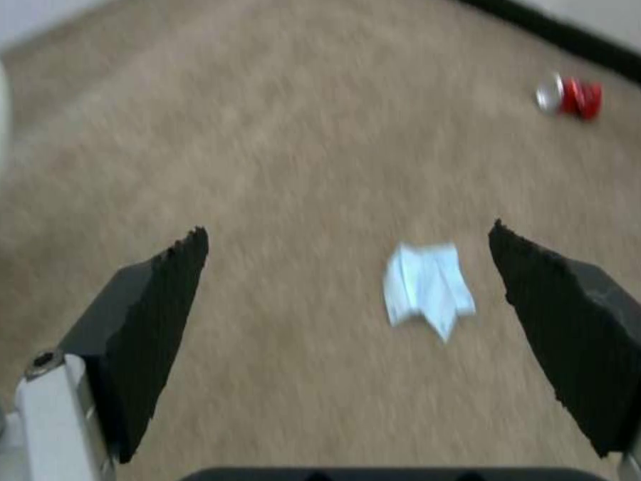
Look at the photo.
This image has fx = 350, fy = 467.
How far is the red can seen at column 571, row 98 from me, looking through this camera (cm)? Around 72.5 cm.
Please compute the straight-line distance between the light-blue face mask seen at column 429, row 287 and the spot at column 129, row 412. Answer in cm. About 43.0 cm, straight-line.
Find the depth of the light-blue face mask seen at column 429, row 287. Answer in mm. 462 mm from the camera.
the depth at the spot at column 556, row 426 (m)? Roughly 0.404 m from the viewpoint.
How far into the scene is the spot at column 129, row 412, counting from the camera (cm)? 7.6 cm.
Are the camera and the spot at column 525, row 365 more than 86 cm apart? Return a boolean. False
